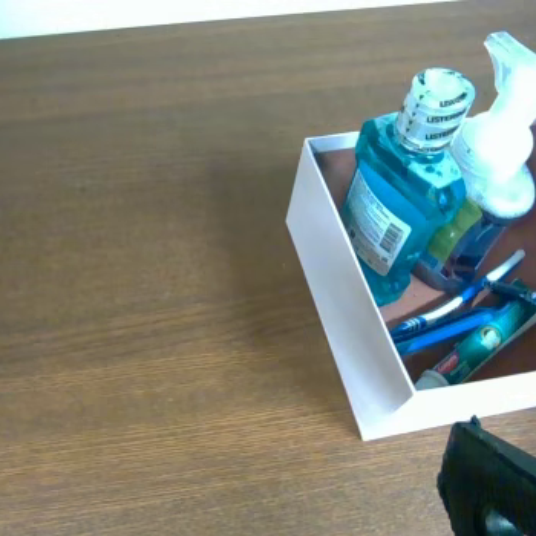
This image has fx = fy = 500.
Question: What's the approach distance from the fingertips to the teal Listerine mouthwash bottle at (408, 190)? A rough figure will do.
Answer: About 0.21m.

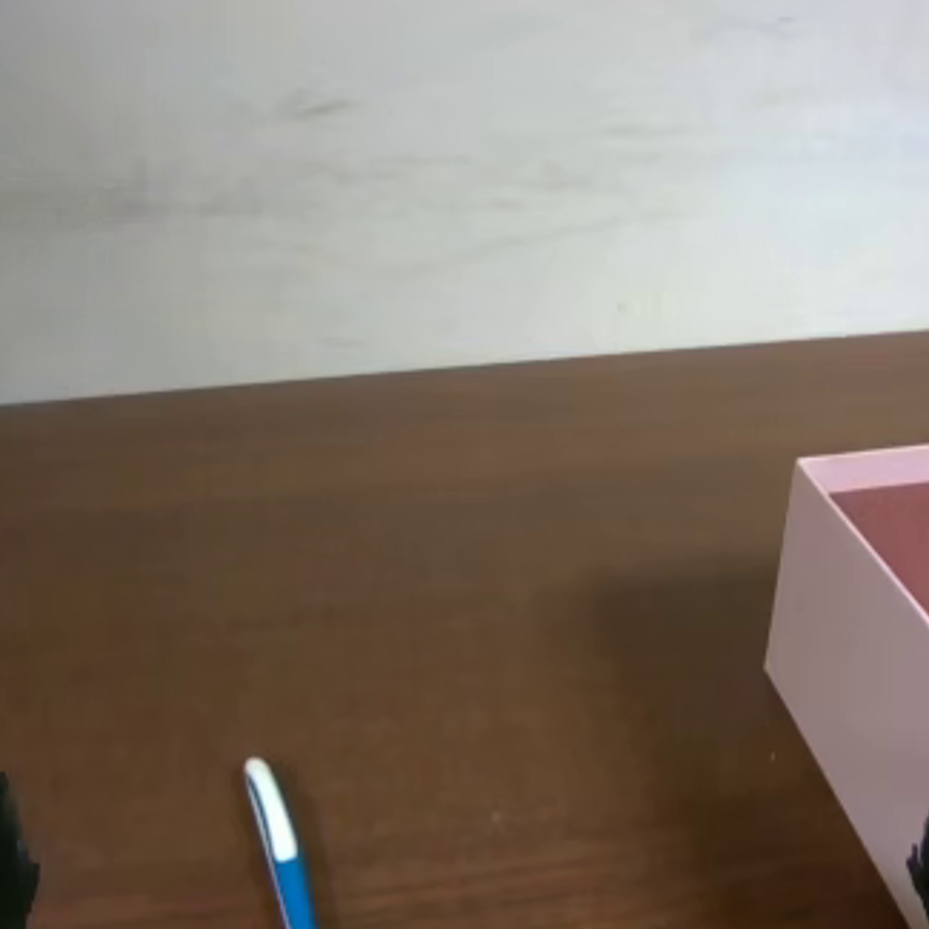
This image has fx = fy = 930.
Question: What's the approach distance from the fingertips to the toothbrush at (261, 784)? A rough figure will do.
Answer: About 0.16m.

